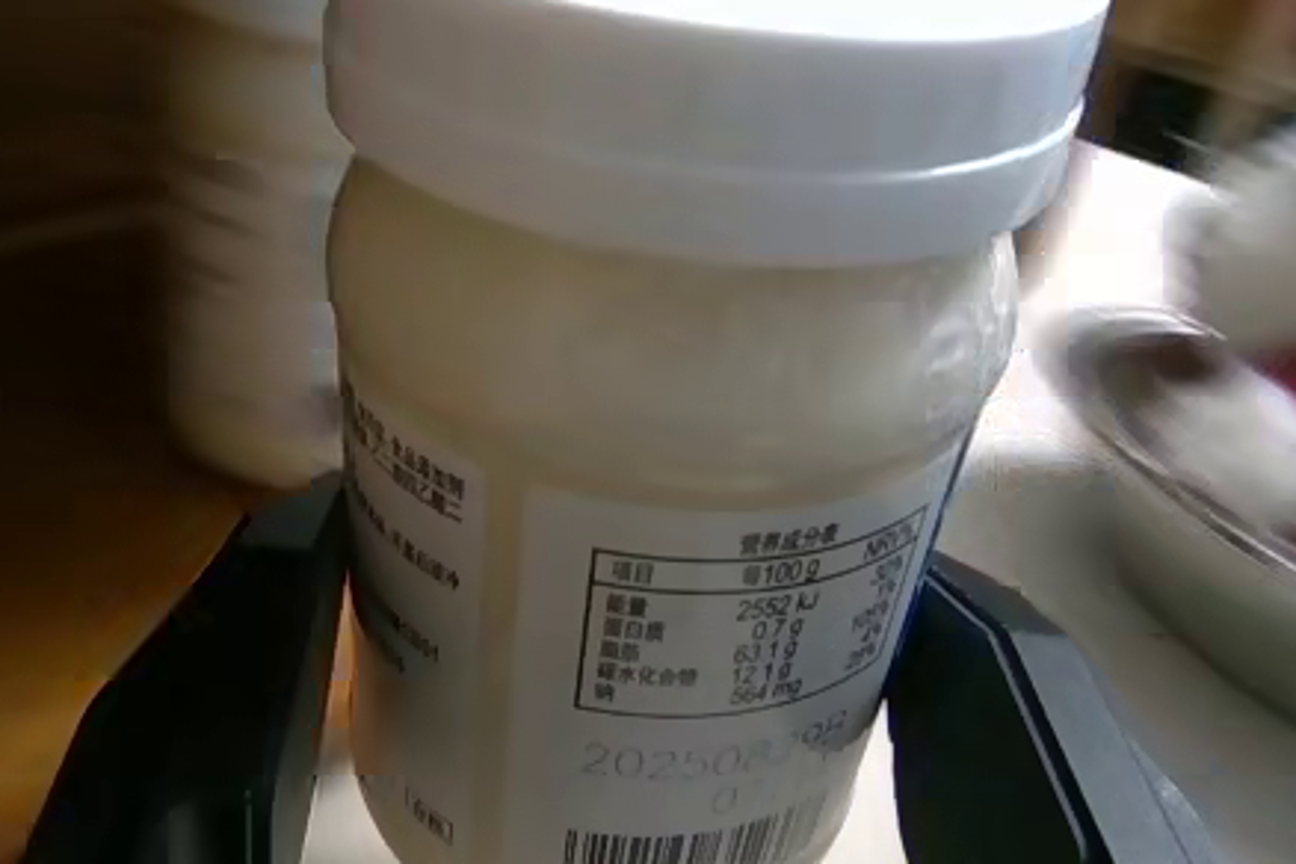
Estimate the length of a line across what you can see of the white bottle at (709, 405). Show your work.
Real size ≈ 4.5 cm
Opposite edges: (343, 389), (973, 417)
Apparent size = √((973 - 343)² + (417 - 389)²) = 631 px
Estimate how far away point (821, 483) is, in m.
0.076
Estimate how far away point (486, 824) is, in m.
0.097
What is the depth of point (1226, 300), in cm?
25.2
